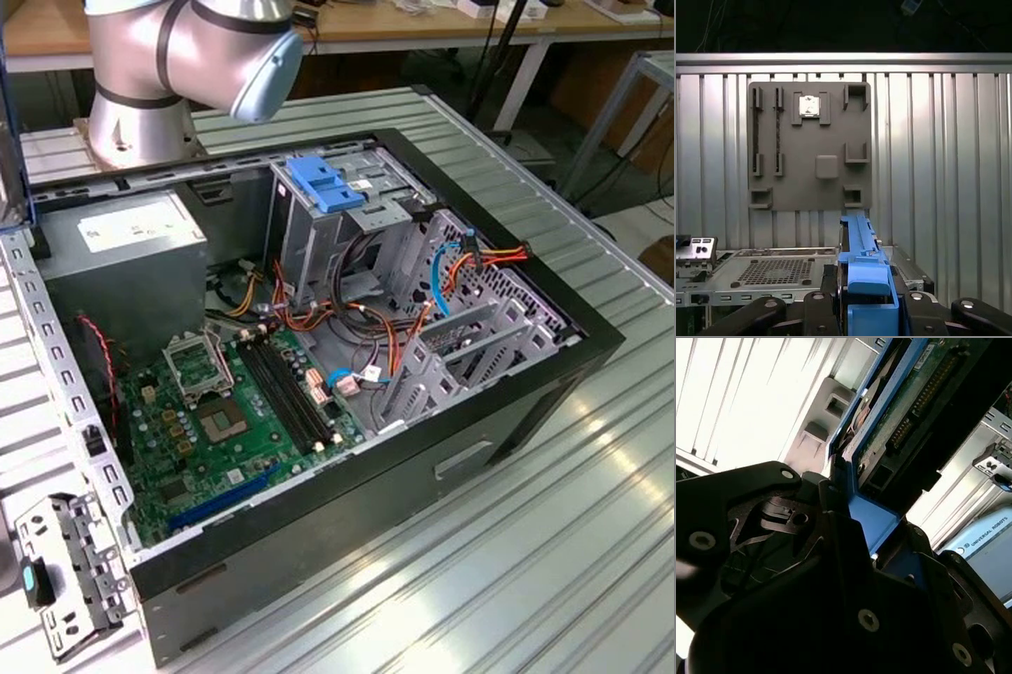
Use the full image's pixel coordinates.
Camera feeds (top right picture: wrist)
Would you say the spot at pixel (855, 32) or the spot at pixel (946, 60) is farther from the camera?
the spot at pixel (855, 32)
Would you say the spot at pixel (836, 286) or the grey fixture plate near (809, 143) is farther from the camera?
the grey fixture plate near (809, 143)
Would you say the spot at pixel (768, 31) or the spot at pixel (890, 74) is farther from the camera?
the spot at pixel (768, 31)
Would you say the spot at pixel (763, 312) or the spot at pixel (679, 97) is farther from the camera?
the spot at pixel (679, 97)
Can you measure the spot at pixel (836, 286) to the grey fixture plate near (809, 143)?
about 36.0 centimetres
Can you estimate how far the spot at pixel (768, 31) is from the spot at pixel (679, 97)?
about 98.9 centimetres
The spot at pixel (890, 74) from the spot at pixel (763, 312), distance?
about 45.7 centimetres
